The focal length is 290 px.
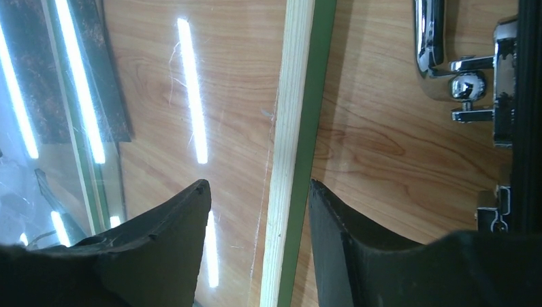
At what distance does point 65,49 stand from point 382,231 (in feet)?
1.36

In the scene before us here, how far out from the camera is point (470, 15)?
107 mm

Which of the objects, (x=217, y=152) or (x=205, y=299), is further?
(x=205, y=299)

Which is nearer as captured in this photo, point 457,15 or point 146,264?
point 146,264

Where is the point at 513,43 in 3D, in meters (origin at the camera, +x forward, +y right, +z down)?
(0.075, 0.062, -0.028)

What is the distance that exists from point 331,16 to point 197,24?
107 millimetres

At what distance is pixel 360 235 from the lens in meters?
0.08

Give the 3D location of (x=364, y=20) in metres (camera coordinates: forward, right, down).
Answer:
(0.131, 0.042, -0.060)

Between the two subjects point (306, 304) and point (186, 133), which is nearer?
point (306, 304)

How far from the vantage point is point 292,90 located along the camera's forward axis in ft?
0.50

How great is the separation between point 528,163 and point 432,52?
0.05 meters

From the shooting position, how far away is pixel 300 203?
0.18 m

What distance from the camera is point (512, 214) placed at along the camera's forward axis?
0.08 m

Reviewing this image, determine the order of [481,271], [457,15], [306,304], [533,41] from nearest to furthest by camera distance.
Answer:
[481,271] < [533,41] < [457,15] < [306,304]

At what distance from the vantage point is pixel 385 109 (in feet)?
0.45

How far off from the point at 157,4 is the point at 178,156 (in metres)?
0.13

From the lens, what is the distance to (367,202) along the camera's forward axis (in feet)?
0.51

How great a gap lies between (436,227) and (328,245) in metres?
0.07

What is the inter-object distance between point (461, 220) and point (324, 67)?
95 mm

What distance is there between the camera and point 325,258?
101 mm

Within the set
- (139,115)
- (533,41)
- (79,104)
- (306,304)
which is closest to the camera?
(533,41)

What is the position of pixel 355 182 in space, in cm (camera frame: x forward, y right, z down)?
(15.7, 4.6, 1.5)

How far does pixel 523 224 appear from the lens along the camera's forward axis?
0.08 metres
